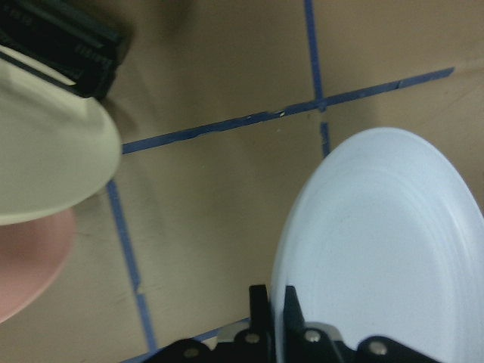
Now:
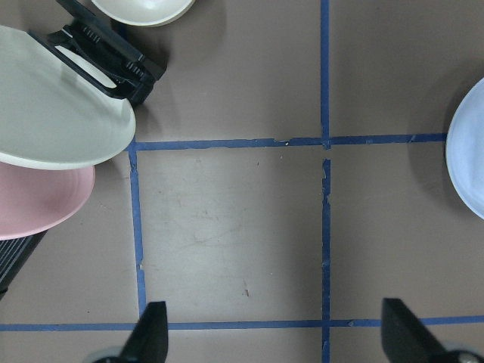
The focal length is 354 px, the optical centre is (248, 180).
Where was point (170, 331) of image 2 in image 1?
hidden
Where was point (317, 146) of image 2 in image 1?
[312, 110]
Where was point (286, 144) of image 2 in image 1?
[281, 115]
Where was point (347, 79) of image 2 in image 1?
[333, 33]
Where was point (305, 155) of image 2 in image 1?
[302, 123]
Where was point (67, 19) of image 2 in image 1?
out of view
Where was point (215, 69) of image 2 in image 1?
[188, 39]
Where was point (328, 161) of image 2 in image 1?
[325, 125]
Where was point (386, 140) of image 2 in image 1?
[377, 92]
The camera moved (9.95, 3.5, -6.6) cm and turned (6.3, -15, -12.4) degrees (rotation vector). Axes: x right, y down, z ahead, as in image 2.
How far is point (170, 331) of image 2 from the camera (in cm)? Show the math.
Match in image 1: hidden, so can't triangulate
Depth by eye ≈ 48.2 cm
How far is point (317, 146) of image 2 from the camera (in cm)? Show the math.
Match in image 1: (312, 110)
Lens distortion: small
Without the rotation = (312, 110) rotated by (-6.3, 15, 12.4) degrees = (423, 172)
Disparity in x = 423 - 317 = 106 px
Pixels from centre = 423 - 248 = 175 px
Depth = (focal length × move right - pixels from centre × move ahead) / disparity = (354 × 9.95 - 175 × (-6.6)) / 106 = (3522.3 - (-1155)) / 106 = 4677.3 / 106 = 44.1 cm
